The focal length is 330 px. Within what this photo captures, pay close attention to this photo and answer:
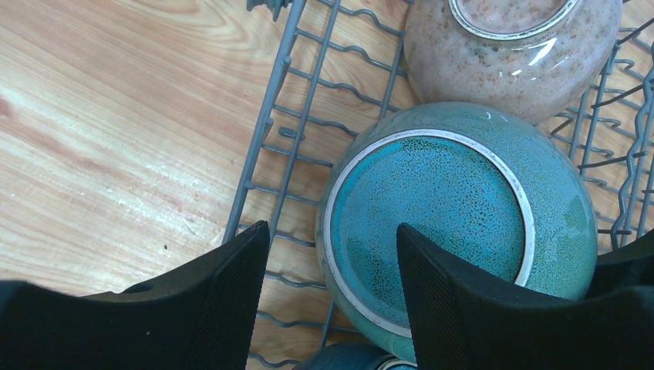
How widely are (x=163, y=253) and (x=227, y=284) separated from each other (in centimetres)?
15.4

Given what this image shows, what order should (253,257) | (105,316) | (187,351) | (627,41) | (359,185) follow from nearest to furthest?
(105,316) → (187,351) → (253,257) → (359,185) → (627,41)

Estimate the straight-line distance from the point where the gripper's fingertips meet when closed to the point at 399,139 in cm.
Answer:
5.1

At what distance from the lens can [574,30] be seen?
0.170 meters

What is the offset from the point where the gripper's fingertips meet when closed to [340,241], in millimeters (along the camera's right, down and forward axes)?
(4, 7, 11)

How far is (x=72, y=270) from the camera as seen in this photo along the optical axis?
0.678ft

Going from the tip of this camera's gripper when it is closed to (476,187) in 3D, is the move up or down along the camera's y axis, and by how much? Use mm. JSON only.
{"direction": "up", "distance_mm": 19}

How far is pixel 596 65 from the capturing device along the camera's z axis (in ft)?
0.612

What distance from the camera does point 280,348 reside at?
0.788 ft

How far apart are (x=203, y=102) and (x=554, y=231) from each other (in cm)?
21.4

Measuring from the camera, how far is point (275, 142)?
238 mm

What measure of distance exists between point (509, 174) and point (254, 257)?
4.20 inches

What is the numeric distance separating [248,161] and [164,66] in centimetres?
8.3

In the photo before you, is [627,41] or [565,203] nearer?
[565,203]

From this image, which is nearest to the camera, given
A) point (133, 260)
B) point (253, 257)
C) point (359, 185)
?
point (253, 257)

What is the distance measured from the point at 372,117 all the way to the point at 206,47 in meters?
0.128

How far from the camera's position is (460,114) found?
154mm

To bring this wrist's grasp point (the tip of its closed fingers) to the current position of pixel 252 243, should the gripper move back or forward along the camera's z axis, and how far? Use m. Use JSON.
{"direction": "back", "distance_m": 0.031}

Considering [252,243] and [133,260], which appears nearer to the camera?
[252,243]

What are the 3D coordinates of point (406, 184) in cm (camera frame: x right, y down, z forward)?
(3.4, -0.2, 15.1)

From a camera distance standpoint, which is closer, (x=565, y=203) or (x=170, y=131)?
(x=565, y=203)

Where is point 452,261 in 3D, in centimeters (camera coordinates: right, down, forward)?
(3.5, 2.2, 9.8)

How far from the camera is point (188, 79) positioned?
0.732ft

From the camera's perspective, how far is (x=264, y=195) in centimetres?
23.6

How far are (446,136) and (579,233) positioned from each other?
6.9cm

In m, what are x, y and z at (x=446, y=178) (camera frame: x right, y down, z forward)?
(0.050, -0.004, 0.145)

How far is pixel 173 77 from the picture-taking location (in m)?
0.221
